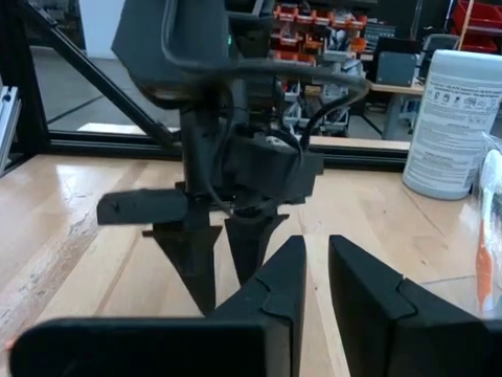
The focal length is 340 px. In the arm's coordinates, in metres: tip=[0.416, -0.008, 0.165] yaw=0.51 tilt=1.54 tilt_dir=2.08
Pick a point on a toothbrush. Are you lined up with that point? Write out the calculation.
Toothbrush: at (494, 182)
Going straight down, the gripper lands: below the picture
Offset right in the picture ~ 0.142 m
Offset up in the picture ~ 0.133 m
Picture right, in the arm's axes = (cos(yaw), sin(yaw)) = (cos(0.51), sin(0.51)) = (0.873, 0.488)
Picture up, in the arm's axes = (-sin(yaw), cos(yaw)) = (-0.488, 0.873)
Move = offset right * picture right + offset up * picture up = 0.142 * (0.873, 0.488) + 0.133 * (-0.488, 0.873) = (0.059, 0.185) m
New position = tip + move = (0.416, -0.008) + (0.059, 0.185) = (0.475, 0.177) m
Length of the move = sqrt(0.059**2 + 0.185**2) = 0.194 m
Lined up (within 0.02 m)? 0.194 >= 0.02, so no
